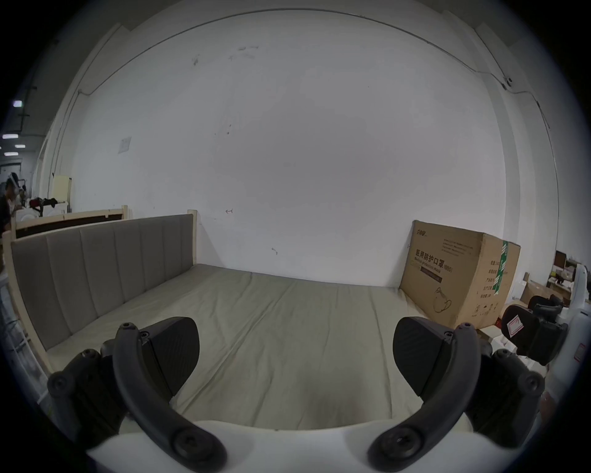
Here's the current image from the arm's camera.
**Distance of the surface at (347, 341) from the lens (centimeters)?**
About 55.8 centimeters.

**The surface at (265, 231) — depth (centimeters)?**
About 111.9 centimeters.

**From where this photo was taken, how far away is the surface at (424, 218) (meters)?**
About 1.046 meters.

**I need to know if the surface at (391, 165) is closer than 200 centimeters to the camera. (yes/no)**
Yes.

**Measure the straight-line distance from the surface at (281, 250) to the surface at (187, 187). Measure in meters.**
About 0.832 meters.

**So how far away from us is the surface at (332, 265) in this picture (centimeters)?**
About 113.3 centimeters.

